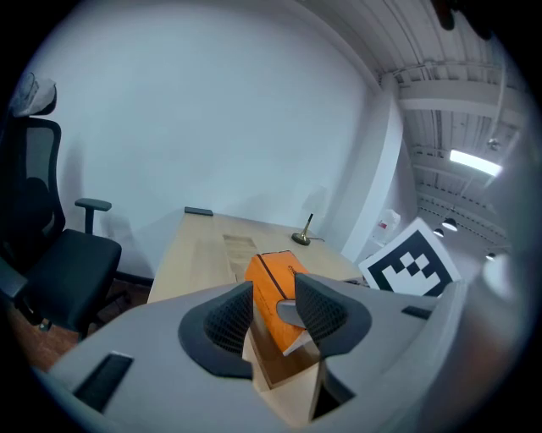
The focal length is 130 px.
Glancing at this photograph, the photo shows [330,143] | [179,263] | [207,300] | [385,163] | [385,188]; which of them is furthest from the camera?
[385,188]

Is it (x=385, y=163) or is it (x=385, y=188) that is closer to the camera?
(x=385, y=163)

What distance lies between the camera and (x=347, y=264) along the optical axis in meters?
0.720

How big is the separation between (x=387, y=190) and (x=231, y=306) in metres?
1.956

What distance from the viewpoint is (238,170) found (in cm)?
74.2

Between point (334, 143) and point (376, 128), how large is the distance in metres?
0.661

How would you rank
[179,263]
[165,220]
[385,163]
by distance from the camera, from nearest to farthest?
[179,263], [165,220], [385,163]

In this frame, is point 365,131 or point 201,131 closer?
point 201,131

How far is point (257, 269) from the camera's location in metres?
0.205

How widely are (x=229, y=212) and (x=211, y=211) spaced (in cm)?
11.8

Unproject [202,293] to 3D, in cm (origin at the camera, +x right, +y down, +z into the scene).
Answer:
(-5.0, 5.6, 7.7)

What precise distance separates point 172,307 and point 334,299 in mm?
95

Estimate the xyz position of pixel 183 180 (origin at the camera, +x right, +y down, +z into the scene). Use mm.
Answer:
(-505, -199, 623)

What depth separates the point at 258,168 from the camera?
0.791 metres

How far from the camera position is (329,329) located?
6.3 cm

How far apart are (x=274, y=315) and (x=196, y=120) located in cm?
86.9

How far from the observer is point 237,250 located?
1.208 ft

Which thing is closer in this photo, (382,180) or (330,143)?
(330,143)

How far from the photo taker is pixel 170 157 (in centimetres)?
55.1

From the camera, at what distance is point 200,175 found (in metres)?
0.657

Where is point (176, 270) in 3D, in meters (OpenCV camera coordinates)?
(-0.258, 0.147, 0.280)

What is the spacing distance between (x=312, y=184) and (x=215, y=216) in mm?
778

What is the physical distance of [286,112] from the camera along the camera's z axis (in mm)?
720
